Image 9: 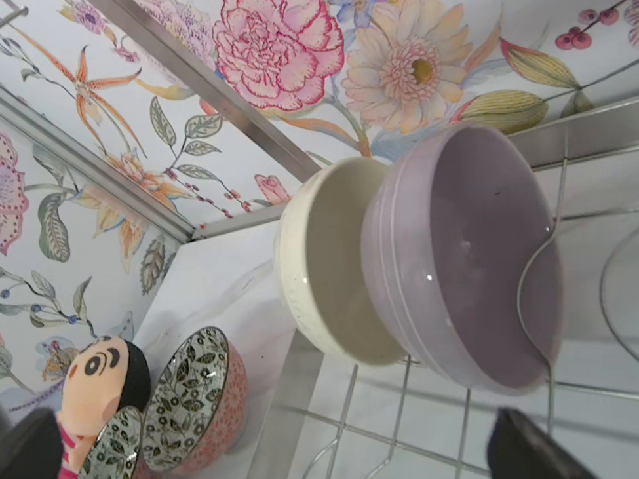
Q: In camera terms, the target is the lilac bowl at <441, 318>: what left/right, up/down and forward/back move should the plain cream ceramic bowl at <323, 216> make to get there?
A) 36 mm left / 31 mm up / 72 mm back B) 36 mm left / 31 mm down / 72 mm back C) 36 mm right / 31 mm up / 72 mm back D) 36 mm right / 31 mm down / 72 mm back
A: D) 36 mm right / 31 mm down / 72 mm back
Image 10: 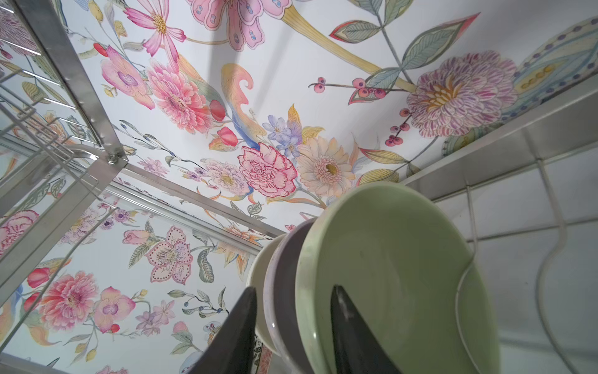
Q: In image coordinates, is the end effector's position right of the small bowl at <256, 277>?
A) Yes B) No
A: A) Yes
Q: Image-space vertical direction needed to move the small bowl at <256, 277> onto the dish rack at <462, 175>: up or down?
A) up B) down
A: A) up
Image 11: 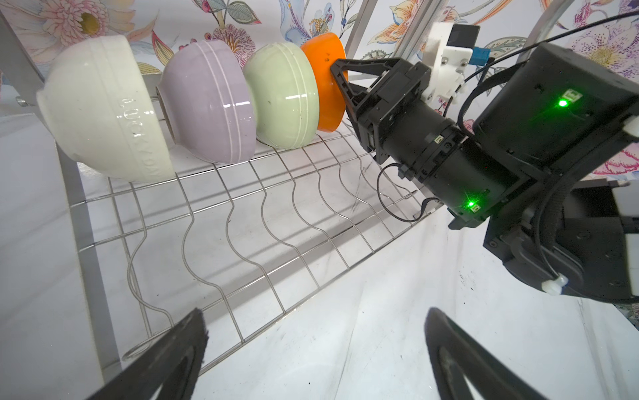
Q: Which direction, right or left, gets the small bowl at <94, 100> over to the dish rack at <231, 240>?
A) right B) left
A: A) right
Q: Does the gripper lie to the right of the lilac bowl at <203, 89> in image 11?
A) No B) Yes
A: B) Yes
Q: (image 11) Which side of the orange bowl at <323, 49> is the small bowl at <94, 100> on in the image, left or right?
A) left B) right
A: A) left
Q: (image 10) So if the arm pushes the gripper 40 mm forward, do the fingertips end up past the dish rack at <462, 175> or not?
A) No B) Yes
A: A) No
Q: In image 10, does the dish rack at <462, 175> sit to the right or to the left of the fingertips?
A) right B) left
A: A) right
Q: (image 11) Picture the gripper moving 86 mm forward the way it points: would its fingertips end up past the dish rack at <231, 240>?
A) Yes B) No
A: B) No
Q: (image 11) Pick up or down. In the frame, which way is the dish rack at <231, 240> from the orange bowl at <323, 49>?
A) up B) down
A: B) down
